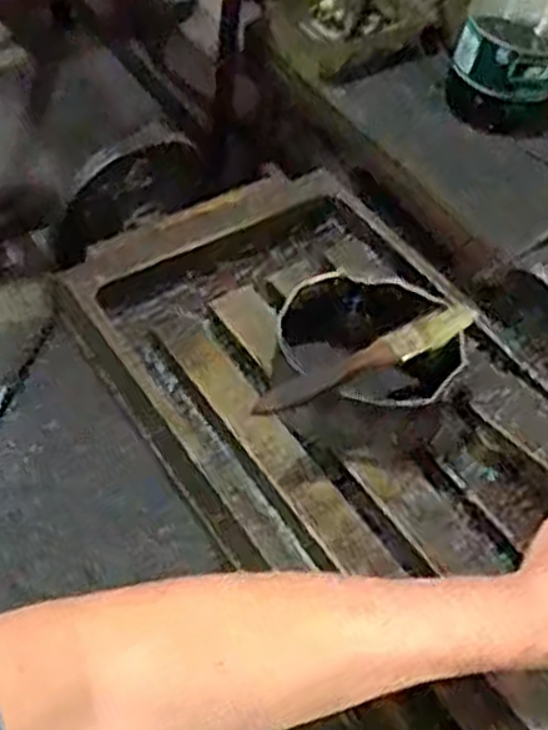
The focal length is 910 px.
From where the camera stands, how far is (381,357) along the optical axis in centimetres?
52.4

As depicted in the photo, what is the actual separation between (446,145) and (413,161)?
57 mm

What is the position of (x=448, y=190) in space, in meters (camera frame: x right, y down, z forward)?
(0.287, -0.290, 1.515)

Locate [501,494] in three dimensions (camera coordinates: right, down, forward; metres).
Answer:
(0.132, 0.075, 0.558)

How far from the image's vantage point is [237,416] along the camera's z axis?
57.1 cm

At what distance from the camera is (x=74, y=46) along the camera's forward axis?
7.427 feet

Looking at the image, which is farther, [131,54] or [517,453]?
[131,54]

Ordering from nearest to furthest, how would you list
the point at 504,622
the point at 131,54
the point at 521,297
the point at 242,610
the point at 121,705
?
the point at 121,705 → the point at 242,610 → the point at 504,622 → the point at 521,297 → the point at 131,54

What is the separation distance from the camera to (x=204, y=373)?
588mm

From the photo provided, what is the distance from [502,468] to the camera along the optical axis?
0.560m

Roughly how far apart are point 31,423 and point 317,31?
872 mm

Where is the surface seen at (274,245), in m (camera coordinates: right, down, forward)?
(0.000, -0.092, 0.688)

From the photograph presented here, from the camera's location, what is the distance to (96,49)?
7.461 ft

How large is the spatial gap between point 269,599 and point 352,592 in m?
0.042

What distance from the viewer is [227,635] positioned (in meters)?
0.353

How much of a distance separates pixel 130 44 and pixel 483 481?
197.4 cm

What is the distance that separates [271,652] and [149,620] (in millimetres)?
52

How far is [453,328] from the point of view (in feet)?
1.786

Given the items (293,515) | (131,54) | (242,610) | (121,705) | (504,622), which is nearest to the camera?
(121,705)

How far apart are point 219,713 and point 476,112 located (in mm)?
1285

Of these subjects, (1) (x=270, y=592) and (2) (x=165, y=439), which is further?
(2) (x=165, y=439)

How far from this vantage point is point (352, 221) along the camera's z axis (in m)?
0.712

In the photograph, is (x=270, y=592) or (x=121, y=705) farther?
(x=270, y=592)
